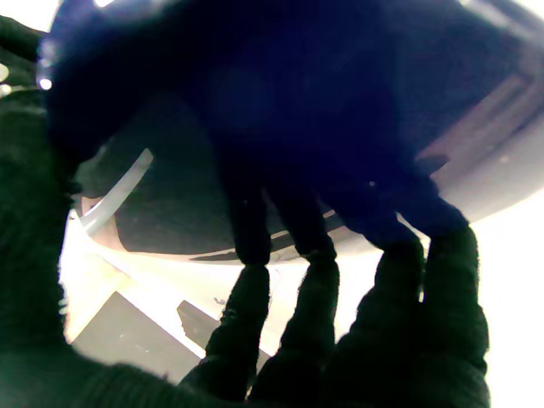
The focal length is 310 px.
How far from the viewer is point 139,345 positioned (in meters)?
0.566

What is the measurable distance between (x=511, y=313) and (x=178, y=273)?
39.6 cm

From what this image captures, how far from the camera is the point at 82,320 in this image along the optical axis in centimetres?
64.6

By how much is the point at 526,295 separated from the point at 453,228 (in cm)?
6.9

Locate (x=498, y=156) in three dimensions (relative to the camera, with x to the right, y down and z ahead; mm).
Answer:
(66, -14, 91)

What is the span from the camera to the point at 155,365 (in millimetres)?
531

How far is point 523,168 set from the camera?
0.095m

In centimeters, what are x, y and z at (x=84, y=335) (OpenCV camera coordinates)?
(-38.4, 26.9, 61.7)

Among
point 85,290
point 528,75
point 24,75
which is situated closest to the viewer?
point 528,75

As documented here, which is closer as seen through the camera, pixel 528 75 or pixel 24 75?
pixel 528 75

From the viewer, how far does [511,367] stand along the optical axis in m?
0.178

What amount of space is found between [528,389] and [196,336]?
1.574 feet

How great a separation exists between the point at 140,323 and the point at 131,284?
0.115 m

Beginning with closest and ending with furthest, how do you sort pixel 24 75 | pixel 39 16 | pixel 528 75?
pixel 528 75, pixel 24 75, pixel 39 16

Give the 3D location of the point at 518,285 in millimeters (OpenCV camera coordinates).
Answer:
(107, 35, 136)

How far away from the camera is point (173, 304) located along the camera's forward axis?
0.612m

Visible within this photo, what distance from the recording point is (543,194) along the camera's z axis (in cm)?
10.4

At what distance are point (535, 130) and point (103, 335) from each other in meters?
0.719

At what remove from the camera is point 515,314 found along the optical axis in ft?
0.487

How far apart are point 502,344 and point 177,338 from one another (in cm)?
51.7

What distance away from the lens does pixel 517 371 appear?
178 millimetres

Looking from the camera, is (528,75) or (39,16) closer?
(528,75)
